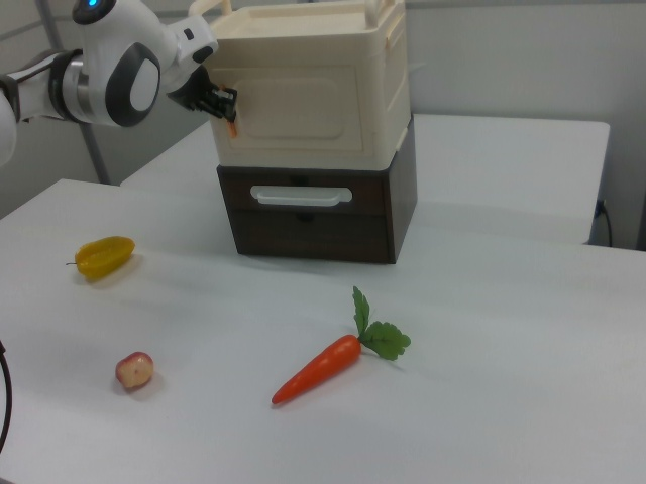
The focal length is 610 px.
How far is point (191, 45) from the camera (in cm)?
91.6
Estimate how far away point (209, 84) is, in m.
1.00
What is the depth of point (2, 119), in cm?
64.9
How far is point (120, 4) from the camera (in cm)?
79.6
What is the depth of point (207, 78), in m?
1.00
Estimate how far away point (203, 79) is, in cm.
98.5
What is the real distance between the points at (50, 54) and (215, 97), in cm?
25.8
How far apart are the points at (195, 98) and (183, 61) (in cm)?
8.8
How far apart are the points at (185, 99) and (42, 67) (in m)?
0.22
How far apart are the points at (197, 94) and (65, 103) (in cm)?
21.6
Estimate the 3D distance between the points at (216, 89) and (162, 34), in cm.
16.2
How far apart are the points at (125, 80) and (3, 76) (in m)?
0.15
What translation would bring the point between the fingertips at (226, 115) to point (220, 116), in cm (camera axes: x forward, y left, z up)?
0.0, 1.1, -0.2
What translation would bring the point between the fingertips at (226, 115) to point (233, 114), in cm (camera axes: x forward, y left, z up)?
-1.9, -1.6, -0.2
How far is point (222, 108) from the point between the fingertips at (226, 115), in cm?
5.6
